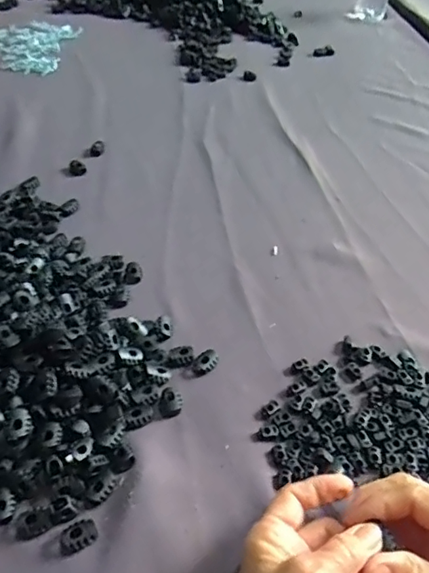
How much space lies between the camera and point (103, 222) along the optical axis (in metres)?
0.569

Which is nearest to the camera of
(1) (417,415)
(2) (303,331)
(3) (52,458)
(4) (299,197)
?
(3) (52,458)

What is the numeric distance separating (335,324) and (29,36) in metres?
0.777

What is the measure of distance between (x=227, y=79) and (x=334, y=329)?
0.521 m

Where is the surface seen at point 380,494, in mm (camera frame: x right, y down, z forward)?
(100, 125, 311)

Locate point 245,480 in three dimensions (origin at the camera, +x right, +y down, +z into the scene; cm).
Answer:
(2.2, 13.9, 37.5)

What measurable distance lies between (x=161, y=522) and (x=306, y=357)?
181 millimetres

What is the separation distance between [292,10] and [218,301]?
868 mm

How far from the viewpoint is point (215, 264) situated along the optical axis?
0.531 meters

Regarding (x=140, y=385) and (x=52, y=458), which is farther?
(x=140, y=385)

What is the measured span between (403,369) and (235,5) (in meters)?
0.829

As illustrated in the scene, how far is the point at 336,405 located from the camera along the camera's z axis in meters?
0.414

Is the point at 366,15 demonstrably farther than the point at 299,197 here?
Yes

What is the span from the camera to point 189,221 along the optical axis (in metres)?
0.579

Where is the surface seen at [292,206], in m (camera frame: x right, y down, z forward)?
(0.092, -0.094, 0.606)

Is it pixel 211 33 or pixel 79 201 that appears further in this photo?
pixel 211 33

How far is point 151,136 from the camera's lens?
2.308 ft

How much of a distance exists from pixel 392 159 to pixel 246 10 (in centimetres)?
49.8

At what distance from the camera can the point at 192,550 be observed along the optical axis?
1.115 feet

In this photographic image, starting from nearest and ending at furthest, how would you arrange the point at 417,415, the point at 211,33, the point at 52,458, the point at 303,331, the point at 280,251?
the point at 52,458 < the point at 417,415 < the point at 303,331 < the point at 280,251 < the point at 211,33

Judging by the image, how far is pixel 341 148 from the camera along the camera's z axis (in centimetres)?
70.2

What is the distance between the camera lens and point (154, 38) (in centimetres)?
92.9

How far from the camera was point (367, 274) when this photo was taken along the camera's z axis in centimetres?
53.0
